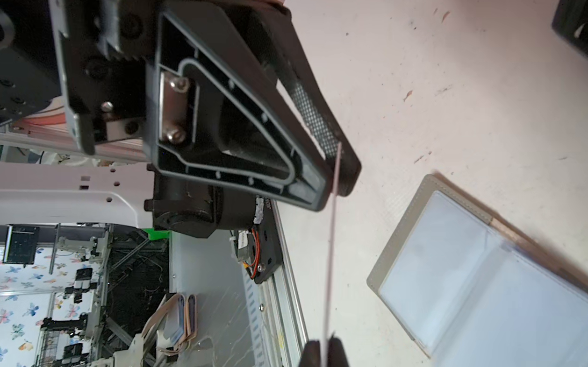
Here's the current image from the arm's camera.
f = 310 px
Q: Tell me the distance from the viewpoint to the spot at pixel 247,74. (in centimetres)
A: 11.2cm
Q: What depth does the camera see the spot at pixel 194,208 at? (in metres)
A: 0.392m
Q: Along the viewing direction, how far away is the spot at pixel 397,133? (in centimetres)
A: 27.2cm
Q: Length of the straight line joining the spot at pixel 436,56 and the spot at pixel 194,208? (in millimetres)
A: 306mm
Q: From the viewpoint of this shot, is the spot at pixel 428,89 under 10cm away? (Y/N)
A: N
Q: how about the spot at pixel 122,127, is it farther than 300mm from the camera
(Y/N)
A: N
